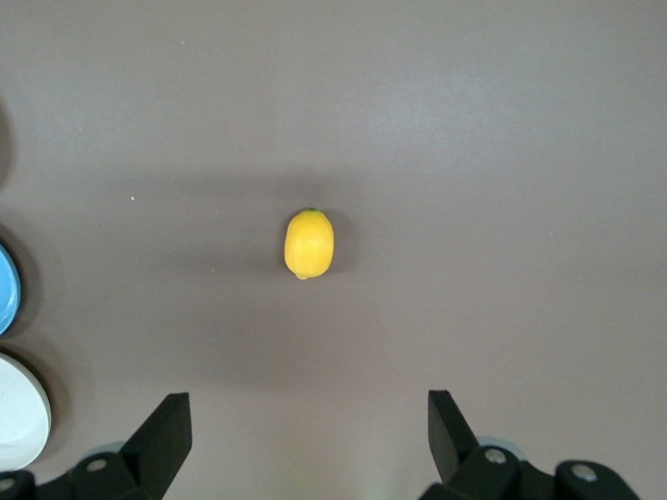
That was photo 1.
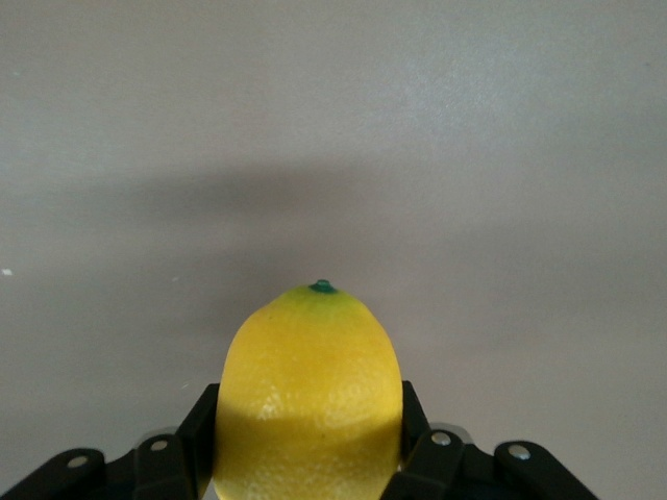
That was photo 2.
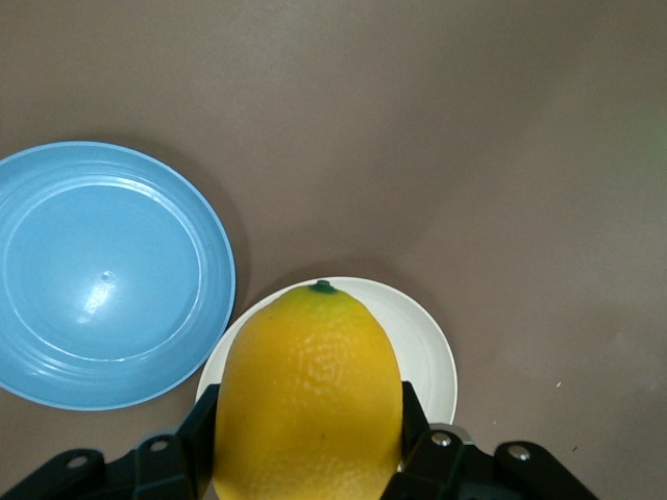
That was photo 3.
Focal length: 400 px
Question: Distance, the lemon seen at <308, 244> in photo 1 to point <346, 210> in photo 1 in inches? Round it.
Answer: The 3D distance between the lemon seen at <308, 244> in photo 1 and point <346, 210> in photo 1 comes to 3 inches.

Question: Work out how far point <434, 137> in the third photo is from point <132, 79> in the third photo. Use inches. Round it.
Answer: The distance of point <434, 137> in the third photo from point <132, 79> in the third photo is about 10 inches.

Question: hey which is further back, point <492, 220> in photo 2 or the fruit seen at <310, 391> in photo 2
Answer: Of point <492, 220> in photo 2 and the fruit seen at <310, 391> in photo 2, the one farther from the camera is point <492, 220> in photo 2.

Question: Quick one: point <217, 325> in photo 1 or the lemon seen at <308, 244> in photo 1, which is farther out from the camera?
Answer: For the lemon seen at <308, 244> in photo 1 versus point <217, 325> in photo 1, the deeper object is point <217, 325> in photo 1.

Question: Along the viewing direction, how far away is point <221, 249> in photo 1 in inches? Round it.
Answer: The estimated depth of point <221, 249> in photo 1 from the camera is 22 inches.

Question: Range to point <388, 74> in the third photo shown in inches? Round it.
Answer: The camera is separated from point <388, 74> in the third photo shown by 13 inches.

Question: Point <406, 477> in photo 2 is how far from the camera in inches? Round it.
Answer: Measured from the camera, point <406, 477> in photo 2 is 4 inches away.

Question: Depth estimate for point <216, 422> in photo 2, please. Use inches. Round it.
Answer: Point <216, 422> in photo 2 lies at roughly 5 inches from the camera.

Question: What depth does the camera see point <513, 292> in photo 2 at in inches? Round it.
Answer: Along the camera's viewing axis, point <513, 292> in photo 2 is 10 inches out.

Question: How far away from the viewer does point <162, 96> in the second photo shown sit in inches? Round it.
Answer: From the lens, point <162, 96> in the second photo shown is about 9 inches away.

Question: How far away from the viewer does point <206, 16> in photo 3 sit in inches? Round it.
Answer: From the lens, point <206, 16> in photo 3 is about 12 inches away.

